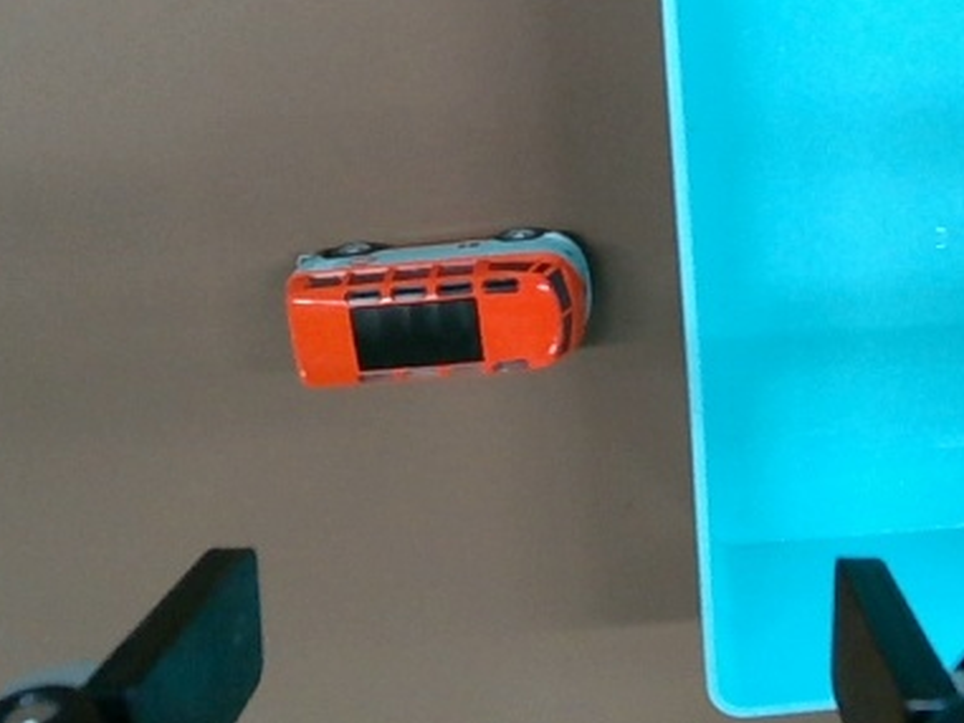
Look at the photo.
the bus at (438,319) left-right relation to gripper: left
end effector approach offset of the bus at (438,319) (centimeters): 22.5
